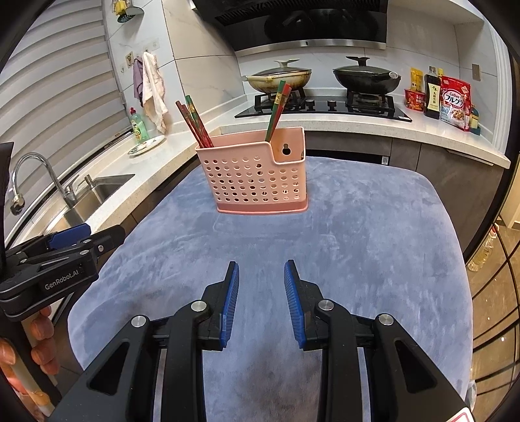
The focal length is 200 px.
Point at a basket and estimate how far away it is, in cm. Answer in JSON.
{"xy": [253, 176], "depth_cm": 33.5}
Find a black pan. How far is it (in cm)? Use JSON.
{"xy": [361, 78], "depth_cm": 57.9}
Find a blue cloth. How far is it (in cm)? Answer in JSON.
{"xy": [374, 238], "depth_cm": 29.6}
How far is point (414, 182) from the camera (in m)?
0.384
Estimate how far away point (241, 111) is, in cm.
92.7
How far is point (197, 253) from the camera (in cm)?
33.9
